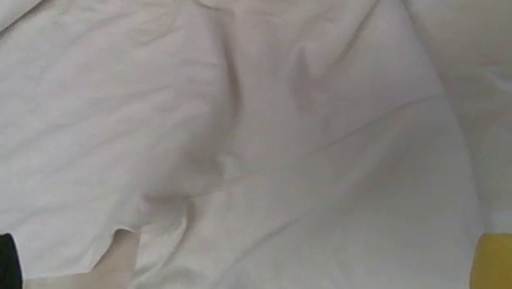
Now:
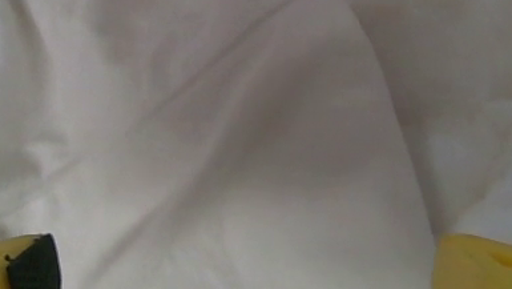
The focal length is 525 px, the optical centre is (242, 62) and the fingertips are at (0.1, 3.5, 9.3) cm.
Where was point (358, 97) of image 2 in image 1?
[451, 169]
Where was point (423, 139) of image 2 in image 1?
[492, 210]
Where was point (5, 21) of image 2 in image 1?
[224, 75]
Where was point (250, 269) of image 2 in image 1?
[361, 266]
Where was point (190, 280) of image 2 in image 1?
[319, 264]
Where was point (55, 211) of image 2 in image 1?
[229, 202]
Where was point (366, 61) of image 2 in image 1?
[460, 151]
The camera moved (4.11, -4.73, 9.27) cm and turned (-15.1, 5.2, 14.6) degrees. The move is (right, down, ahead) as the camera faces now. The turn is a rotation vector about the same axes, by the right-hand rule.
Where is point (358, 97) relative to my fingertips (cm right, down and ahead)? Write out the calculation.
In image 1: (451, 169)
Lens distortion: small
Corrected for the turn = (451, 169) rotated by (15.1, -5.2, -14.6) degrees = (399, -19)
Disparity in y = -19 - 97 = -116 px
Pixels from centre = -19 - 62 = -81 px
Depth = (focal length * move down - pixels from centre * move ahead) / disparity = (525 * (-4.73) - (-81) * 9.27) / (-116) = (-2483.25 - (-750.87)) / (-116) = -1732.38 / (-116) = 14.9 cm
Right of the camera = (x - centre x) * depth / focal length = (358 - 242) * 14.9 / 525 = 3.3 cm
Down from the camera = (y - centre y) * depth / focal length = (97 - 62) * 14.9 / 525 = 1.0 cm
Offset = (right, down, depth) - fingertips = (3.3, 1.0, 14.9) - (0.1, 3.5, 9.3) = (3.2, -2.5, 5.6) cm
Between the fingers? no
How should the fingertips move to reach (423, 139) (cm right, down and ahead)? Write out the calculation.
In image 1: (492, 210)
Lens distortion: small
Corrected for the turn = (492, 210) rotated by (15.1, -5.2, -14.6) degrees = (441, 9)
Disparity in y = 9 - 139 = -130 px
Pixels from centre = 9 - 62 = -53 px
Depth = (focal length * move down - pixels from centre * move ahead) / disparity = (525 * (-4.73) - (-53) * 9.27) / (-130) = (-2483.25 - (-491.31)) / (-130) = -1991.94 / (-130) = 15.3 cm
Right of the camera = (x - centre x) * depth / focal length = (423 - 242) * 15.3 / 525 = 5.3 cm
Down from the camera = (y - centre y) * depth / focal length = (139 - 62) * 15.3 / 525 = 2.2 cm
Offset = (right, down, depth) - fingertips = (5.3, 2.2, 15.3) - (0.1, 3.5, 9.3) = (5.2, -1.3, 6.0) cm
Between the fingers? no
